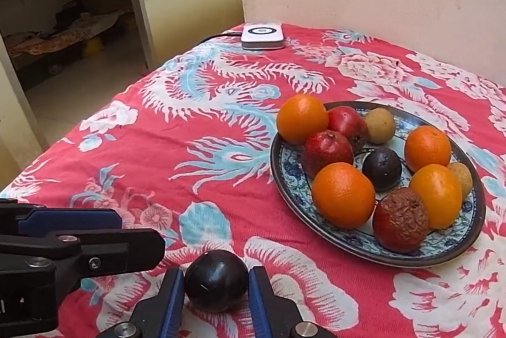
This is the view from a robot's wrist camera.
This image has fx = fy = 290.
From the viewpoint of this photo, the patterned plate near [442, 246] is 4.7 inches away.
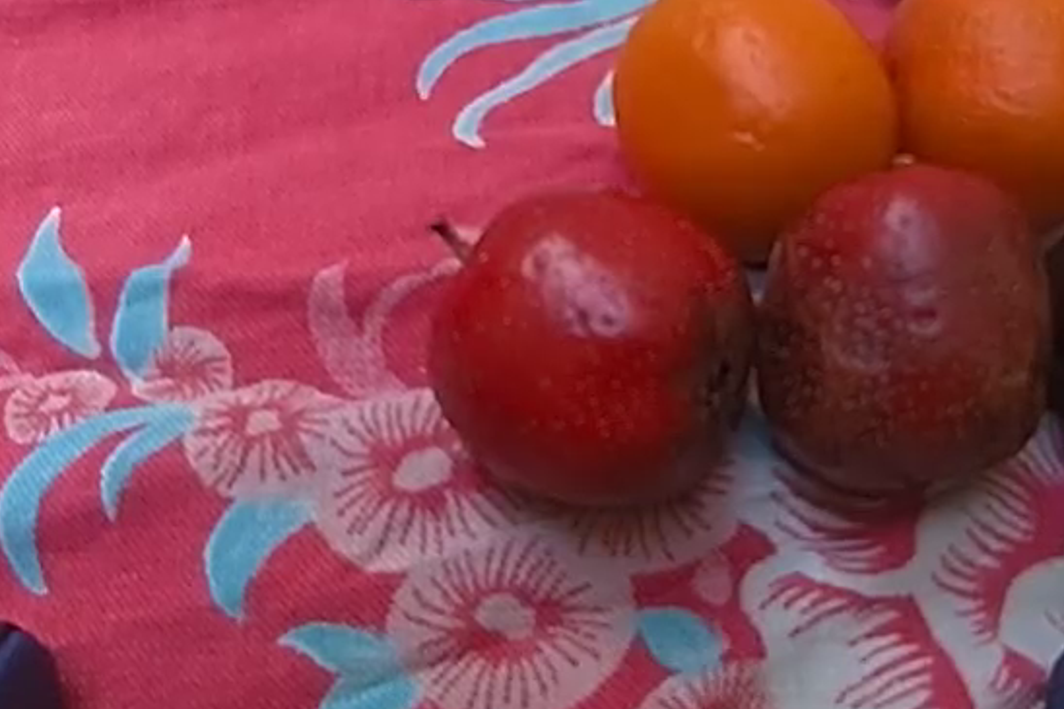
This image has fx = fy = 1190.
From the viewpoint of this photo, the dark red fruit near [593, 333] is 4.1 inches away.
